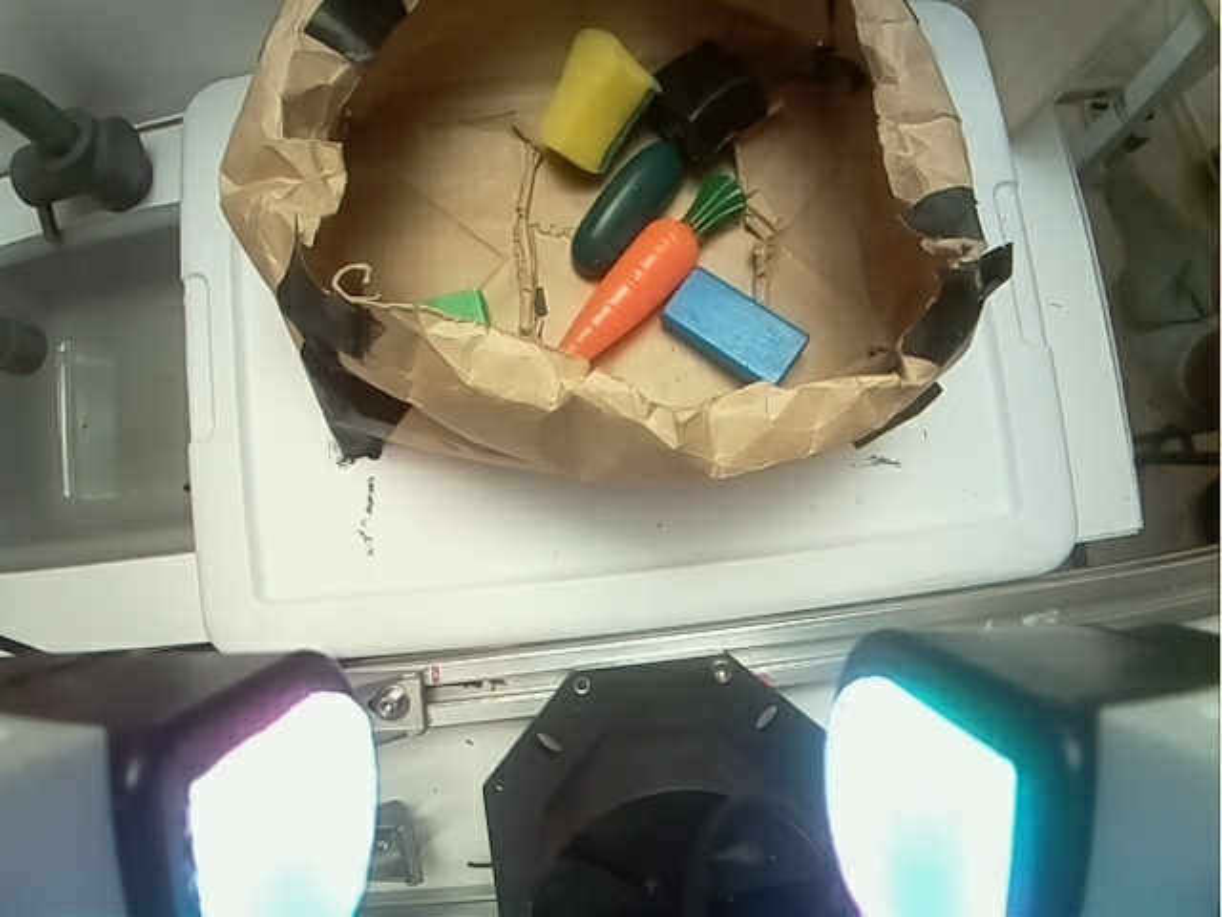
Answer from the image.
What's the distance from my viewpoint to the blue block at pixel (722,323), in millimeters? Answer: about 282 mm
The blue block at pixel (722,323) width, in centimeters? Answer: about 3.2 cm
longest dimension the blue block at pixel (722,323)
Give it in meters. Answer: about 0.061 m
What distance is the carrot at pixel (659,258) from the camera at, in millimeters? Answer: about 281 mm
